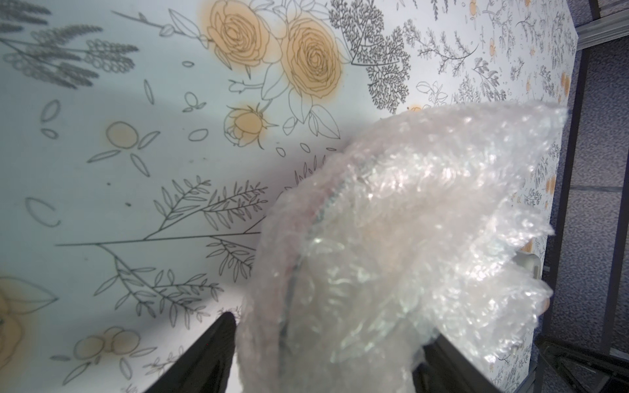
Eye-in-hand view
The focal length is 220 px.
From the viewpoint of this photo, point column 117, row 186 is 8cm away.
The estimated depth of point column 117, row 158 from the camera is 8cm.
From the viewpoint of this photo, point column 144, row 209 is 9cm away.
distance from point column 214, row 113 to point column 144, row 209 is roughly 5cm
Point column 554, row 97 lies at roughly 42cm from the camera.
